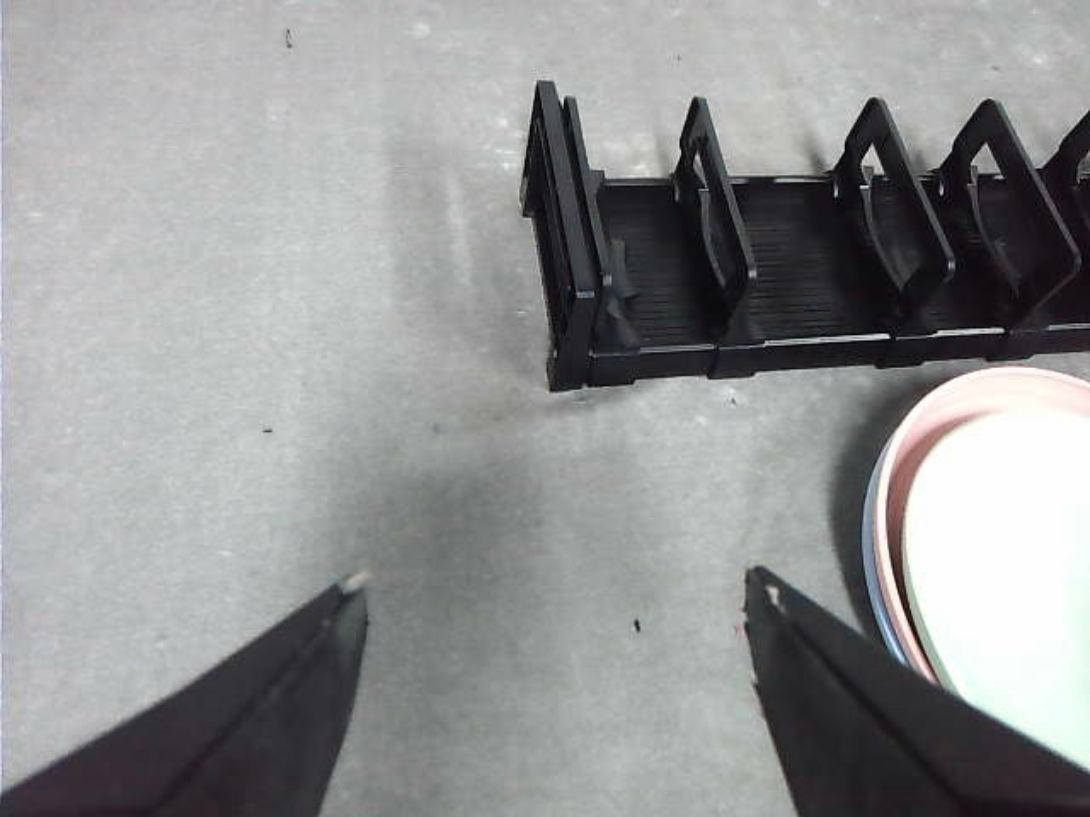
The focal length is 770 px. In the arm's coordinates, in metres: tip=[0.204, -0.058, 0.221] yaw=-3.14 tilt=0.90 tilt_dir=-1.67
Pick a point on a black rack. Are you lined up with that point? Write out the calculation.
Black rack: at (801, 256)
Spot straight below the gripper: (496, 758)
Gap right in the picture ≈ 0.154 m
Gap up in the picture ≈ 0.250 m
Picture right, in the arm's axes = (cos(yaw), sin(yaw)) = (cos(-3.14), sin(-3.14)) = (-1.000, -0.002)
Picture up, in the arm's axes = (-sin(yaw), cos(yaw)) = (0.002, -1.000)
Move = gap right · picture right + gap up · picture up = 0.154 · (-1.000, -0.002) + 0.250 · (0.002, -1.000) = (-0.153, -0.250) m
Target = tip + move = (0.204, -0.058) + (-0.153, -0.250) = (0.051, -0.308) m
Distance to move = √((-0.153)² + (-0.250)²) = 0.293 m
Lined up (within 0.02 m)? 0.293 ≥ 0.02, so no
